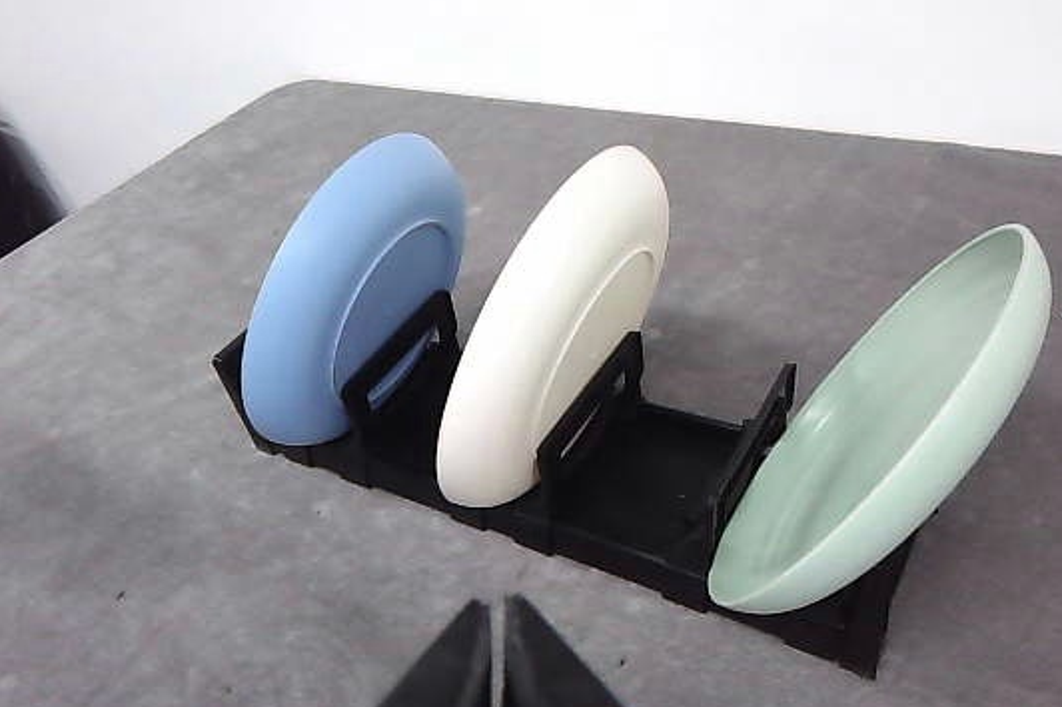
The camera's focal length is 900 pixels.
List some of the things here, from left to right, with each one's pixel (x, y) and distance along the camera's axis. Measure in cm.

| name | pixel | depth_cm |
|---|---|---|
| blue plate | [382, 234] | 47.8 |
| white plate | [583, 276] | 40.3 |
| white plate | [883, 440] | 43.9 |

